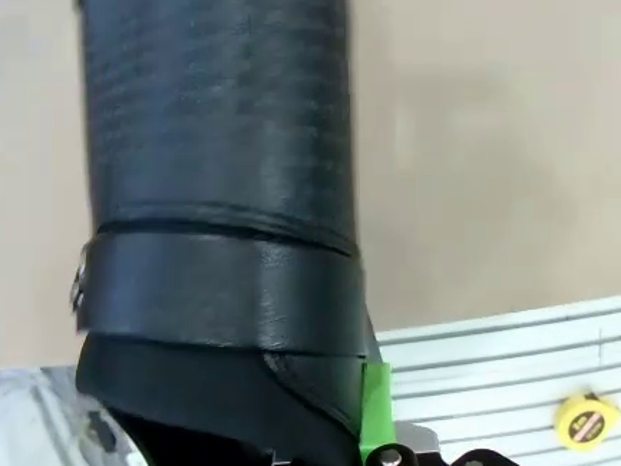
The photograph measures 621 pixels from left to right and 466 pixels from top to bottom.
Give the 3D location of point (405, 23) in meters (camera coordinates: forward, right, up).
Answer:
(0.289, 0.054, 0.124)

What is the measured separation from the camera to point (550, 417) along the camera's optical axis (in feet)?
1.54

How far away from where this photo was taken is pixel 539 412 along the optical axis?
1.537 feet

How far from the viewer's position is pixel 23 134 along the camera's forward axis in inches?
13.75

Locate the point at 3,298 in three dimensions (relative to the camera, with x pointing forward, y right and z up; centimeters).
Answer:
(38.6, -25.9, -5.3)

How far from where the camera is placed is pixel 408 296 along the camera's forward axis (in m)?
0.32

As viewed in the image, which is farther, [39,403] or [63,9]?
[39,403]

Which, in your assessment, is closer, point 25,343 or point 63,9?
point 63,9

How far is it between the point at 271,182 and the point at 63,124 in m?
0.30

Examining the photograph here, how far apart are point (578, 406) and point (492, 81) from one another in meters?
0.34

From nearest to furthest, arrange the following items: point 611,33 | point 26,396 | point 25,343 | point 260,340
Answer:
1. point 260,340
2. point 611,33
3. point 25,343
4. point 26,396

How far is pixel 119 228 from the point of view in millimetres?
104

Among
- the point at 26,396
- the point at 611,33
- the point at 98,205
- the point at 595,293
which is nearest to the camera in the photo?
the point at 98,205

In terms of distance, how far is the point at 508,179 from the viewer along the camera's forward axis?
0.974 feet

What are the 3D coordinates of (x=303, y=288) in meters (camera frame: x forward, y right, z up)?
(0.098, -0.001, -0.010)

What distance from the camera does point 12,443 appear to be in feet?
4.38

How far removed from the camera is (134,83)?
0.11 metres

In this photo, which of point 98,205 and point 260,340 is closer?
point 260,340

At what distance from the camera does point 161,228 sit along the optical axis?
98 millimetres

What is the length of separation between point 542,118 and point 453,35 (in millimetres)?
72

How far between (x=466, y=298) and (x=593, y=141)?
127mm

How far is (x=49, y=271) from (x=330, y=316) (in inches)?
13.35

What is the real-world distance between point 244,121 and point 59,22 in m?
0.30
